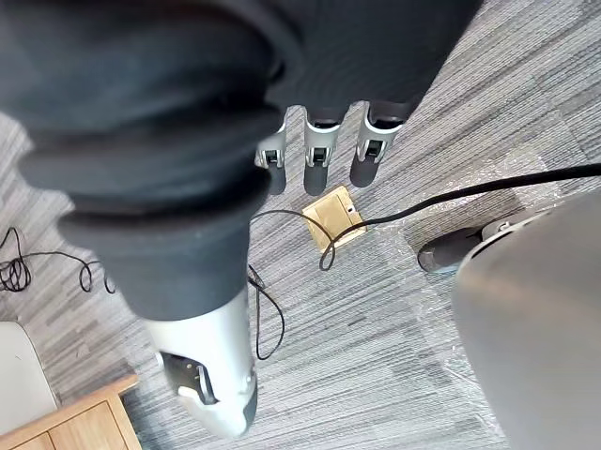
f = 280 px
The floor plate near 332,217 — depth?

627 millimetres

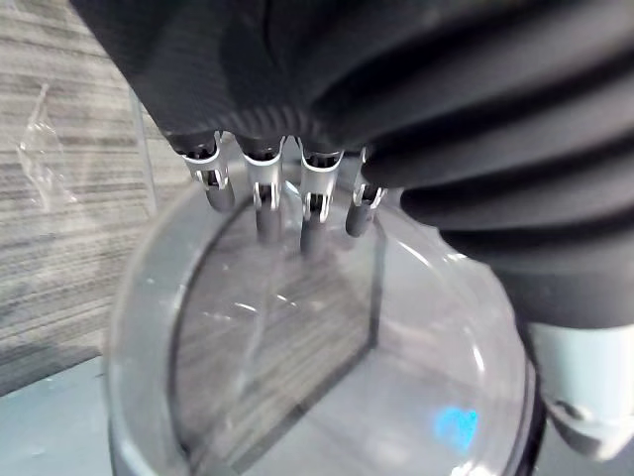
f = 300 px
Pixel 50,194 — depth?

458 millimetres

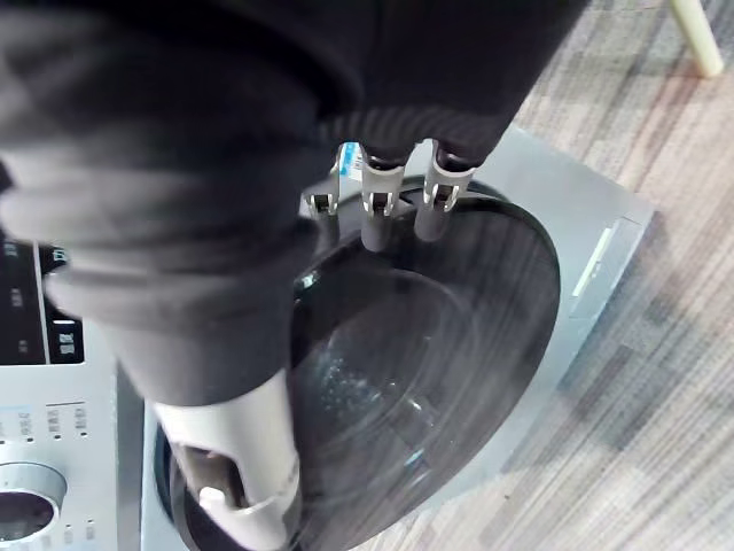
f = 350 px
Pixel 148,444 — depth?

226 millimetres

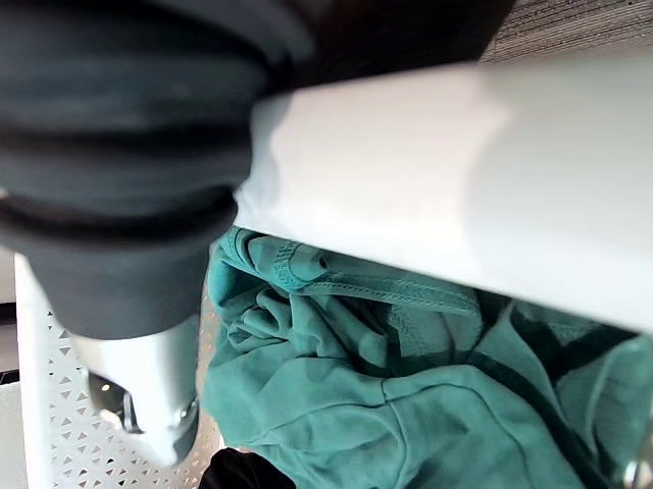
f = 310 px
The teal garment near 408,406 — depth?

113 millimetres

